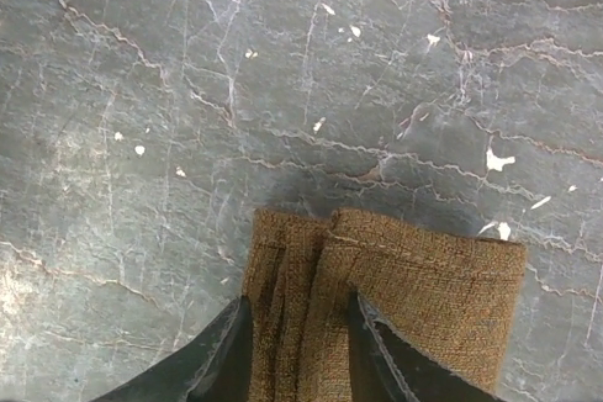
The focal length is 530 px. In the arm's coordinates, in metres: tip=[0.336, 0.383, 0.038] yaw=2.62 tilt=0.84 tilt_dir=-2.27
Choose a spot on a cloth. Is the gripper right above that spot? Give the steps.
Cloth: at (440, 281)
Spot straight below the gripper: (295, 305)
Error right in the picture ≈ 0.042 m
Error up in the picture ≈ 0.007 m
Picture right, in the arm's axes = (cos(yaw), sin(yaw)) = (cos(2.62), sin(2.62)) = (-0.867, 0.498)
Picture up, in the arm's axes = (-sin(yaw), cos(yaw)) = (-0.498, -0.867)
Move = error right · picture right + error up · picture up = 0.042 · (-0.867, 0.498) + 0.007 · (-0.498, -0.867) = (-0.040, 0.015) m
New position = tip + move = (0.336, 0.383) + (-0.040, 0.015) = (0.296, 0.398) m
Distance to move = √((-0.040)² + 0.015²) = 0.043 m
Lined up (within 0.02 m)? 0.043 ≥ 0.02, so no
